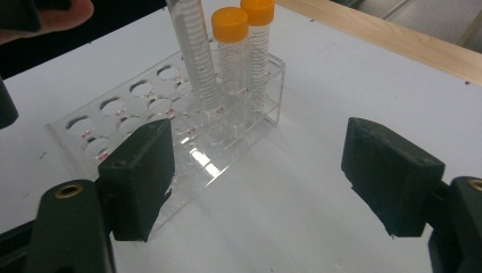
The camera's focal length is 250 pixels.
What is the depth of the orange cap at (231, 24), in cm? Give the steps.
Real size: about 1.9 cm
Edges: (213, 26), (247, 23)
Size in the image = sqrt((247 - 213)^2 + (26 - 23)^2) = 34 px
Depth = focal length * real size / size in the image = 250 * 1.9 / 34 = 14.0 cm
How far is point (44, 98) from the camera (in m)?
0.28
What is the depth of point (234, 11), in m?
0.14
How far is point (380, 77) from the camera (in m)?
0.28
